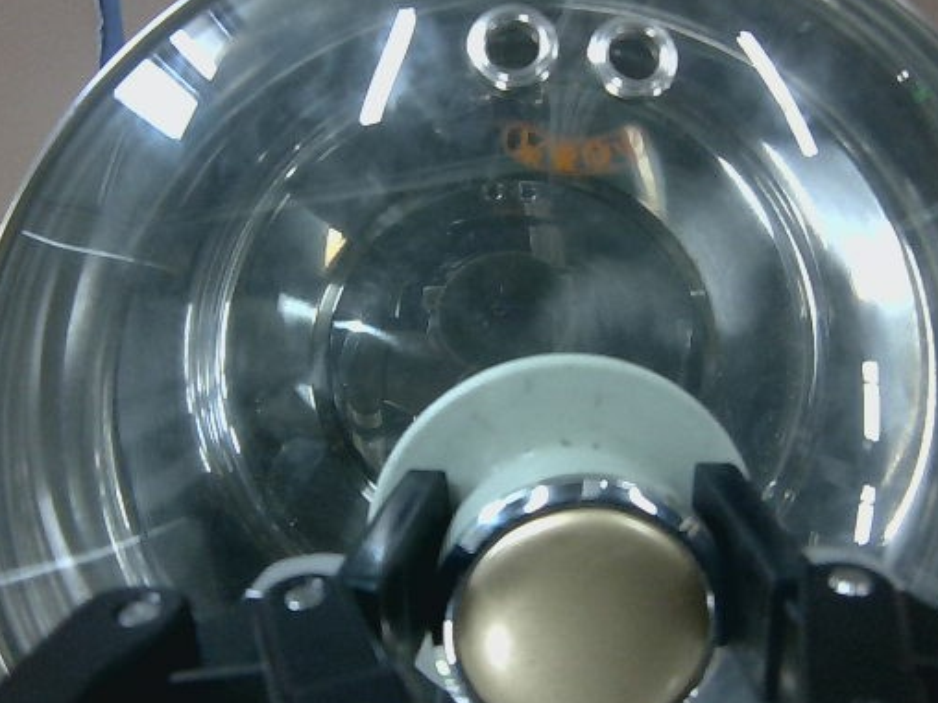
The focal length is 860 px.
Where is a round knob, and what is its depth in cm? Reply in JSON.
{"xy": [582, 615], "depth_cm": 12.4}
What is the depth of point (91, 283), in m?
0.18
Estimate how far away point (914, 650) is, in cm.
10.1
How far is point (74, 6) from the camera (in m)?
0.29
